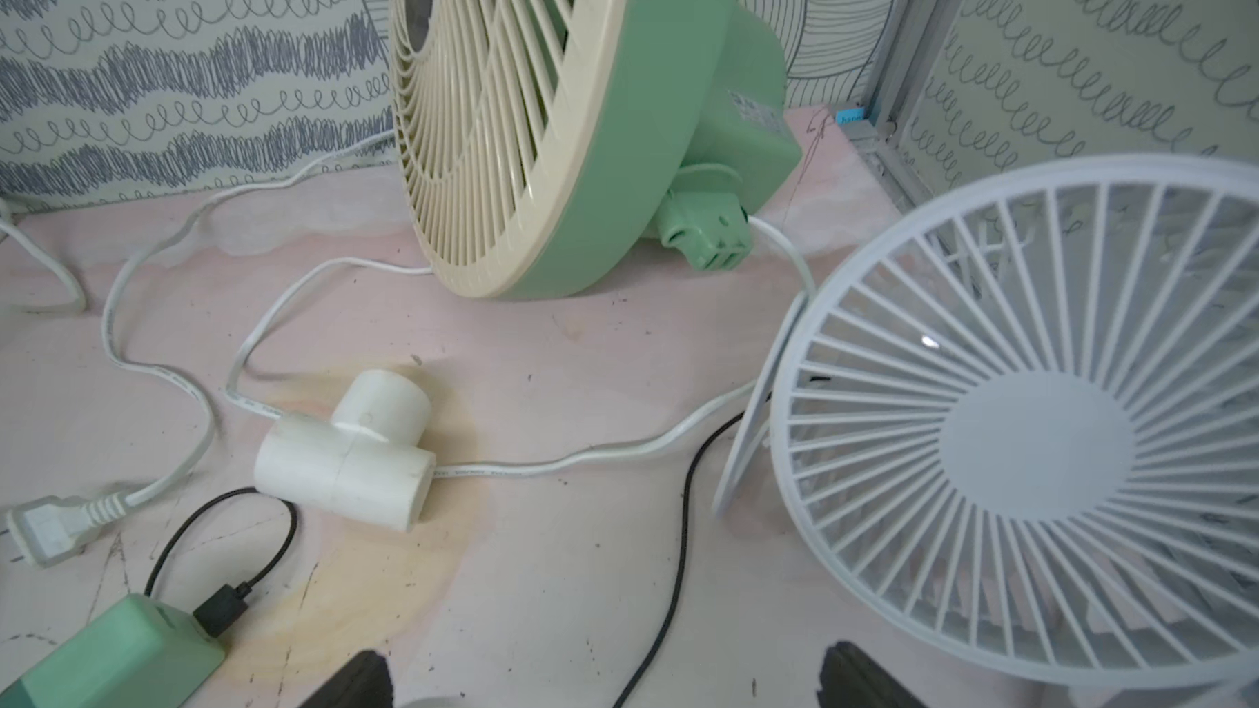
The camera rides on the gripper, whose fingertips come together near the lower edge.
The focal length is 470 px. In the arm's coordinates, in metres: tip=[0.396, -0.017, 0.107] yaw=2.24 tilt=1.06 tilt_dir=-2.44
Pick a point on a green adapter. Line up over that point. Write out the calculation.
Green adapter: at (100, 688)
Going straight down, the gripper lands at: (613, 705)
Error right in the image ≈ -0.167 m
Error up in the image ≈ 0.000 m
Image right, in the arm's axes = (cos(yaw), sin(yaw)) = (cos(2.24), sin(2.24)) = (-0.620, 0.784)
Image up, in the arm's axes = (-sin(yaw), cos(yaw)) = (-0.784, -0.620)
Move = error right · image right + error up · image up = -0.167 · (-0.620, 0.784) + 0.000 · (-0.784, -0.620) = (0.104, -0.131) m
Target = tip + move = (0.396, -0.017) + (0.104, -0.131) = (0.500, -0.148) m
Length of the move = √(0.104² + (-0.131)²) = 0.167 m
Already lined up (within 0.02 m)? 0.167 ≥ 0.02, so no
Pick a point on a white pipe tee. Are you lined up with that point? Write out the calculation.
White pipe tee: at (352, 460)
Going straight down, the gripper lands at: (613, 705)
Error right in the image ≈ -0.104 m
Error up in the image ≈ 0.077 m
Image right, in the arm's axes = (cos(yaw), sin(yaw)) = (cos(2.24), sin(2.24)) = (-0.620, 0.784)
Image up, in the arm's axes = (-sin(yaw), cos(yaw)) = (-0.784, -0.620)
Move = error right · image right + error up · image up = -0.104 · (-0.620, 0.784) + 0.077 · (-0.784, -0.620) = (0.004, -0.129) m
Target = tip + move = (0.396, -0.017) + (0.004, -0.129) = (0.400, -0.146) m
Length of the move = √(0.004² + (-0.129)²) = 0.129 m
Lined up (within 0.02 m)? 0.129 ≥ 0.02, so no
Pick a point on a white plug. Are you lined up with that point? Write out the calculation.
White plug: at (52, 526)
Going straight down, the gripper lands at: (613, 705)
Error right in the image ≈ -0.259 m
Error up in the image ≈ 0.063 m
Image right, in the arm's axes = (cos(yaw), sin(yaw)) = (cos(2.24), sin(2.24)) = (-0.620, 0.784)
Image up, in the arm's axes = (-sin(yaw), cos(yaw)) = (-0.784, -0.620)
Move = error right · image right + error up · image up = -0.259 · (-0.620, 0.784) + 0.063 · (-0.784, -0.620) = (0.111, -0.242) m
Target = tip + move = (0.396, -0.017) + (0.111, -0.242) = (0.507, -0.259) m
Length of the move = √(0.111² + (-0.242)²) = 0.266 m
Lined up (within 0.02 m)? 0.266 ≥ 0.02, so no
